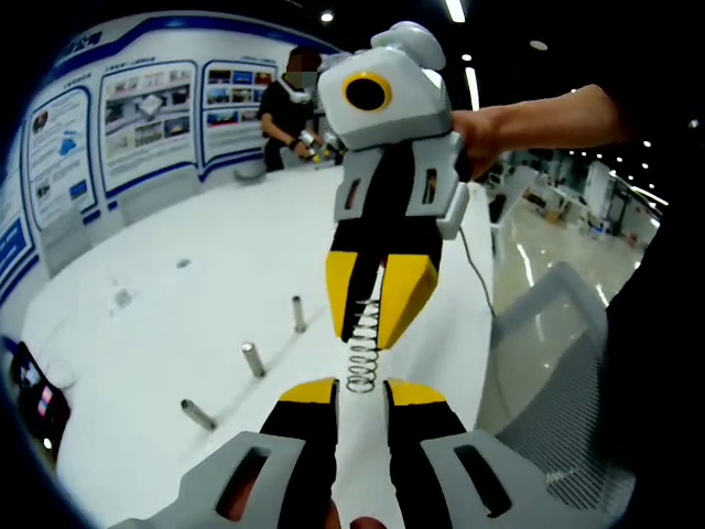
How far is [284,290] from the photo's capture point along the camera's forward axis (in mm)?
379

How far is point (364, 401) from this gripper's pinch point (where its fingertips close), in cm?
14.3

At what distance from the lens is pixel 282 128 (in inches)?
46.26

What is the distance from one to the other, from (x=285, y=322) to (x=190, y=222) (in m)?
0.57

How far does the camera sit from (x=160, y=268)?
1.293 ft

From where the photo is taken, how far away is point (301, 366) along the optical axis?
0.26 meters

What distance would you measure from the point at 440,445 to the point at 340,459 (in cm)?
18.5

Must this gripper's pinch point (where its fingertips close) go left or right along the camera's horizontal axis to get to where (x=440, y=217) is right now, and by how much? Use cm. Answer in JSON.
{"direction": "right", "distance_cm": 3.7}

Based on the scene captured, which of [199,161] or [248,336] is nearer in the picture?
[248,336]

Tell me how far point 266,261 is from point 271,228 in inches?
6.40

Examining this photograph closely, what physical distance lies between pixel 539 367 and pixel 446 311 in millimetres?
180

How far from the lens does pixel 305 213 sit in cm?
67.5

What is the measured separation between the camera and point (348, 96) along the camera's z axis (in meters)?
0.10

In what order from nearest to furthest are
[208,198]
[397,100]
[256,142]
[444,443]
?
1. [444,443]
2. [397,100]
3. [208,198]
4. [256,142]

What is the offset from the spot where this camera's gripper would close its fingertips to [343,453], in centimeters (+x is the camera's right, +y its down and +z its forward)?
(-1.6, 12.1, 6.2)

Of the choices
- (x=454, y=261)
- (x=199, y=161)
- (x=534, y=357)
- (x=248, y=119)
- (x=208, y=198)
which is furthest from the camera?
(x=248, y=119)

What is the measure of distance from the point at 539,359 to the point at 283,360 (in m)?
0.34

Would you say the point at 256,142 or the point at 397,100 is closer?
the point at 397,100

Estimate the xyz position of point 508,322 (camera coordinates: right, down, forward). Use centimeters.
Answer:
(24.6, 8.5, 31.5)

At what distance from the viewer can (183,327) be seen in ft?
0.92

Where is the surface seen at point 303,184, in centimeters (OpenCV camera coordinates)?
(-23.4, -37.8, 96.8)

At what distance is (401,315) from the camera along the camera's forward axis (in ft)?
0.34

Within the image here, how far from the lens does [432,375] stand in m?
0.26

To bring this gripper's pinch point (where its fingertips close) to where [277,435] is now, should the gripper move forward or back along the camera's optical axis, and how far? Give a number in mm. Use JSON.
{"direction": "back", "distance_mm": 59}

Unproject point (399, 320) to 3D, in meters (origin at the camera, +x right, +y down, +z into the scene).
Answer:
(0.019, 0.022, 0.103)

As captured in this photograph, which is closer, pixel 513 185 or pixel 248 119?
pixel 513 185

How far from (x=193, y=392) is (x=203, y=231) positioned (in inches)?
19.12
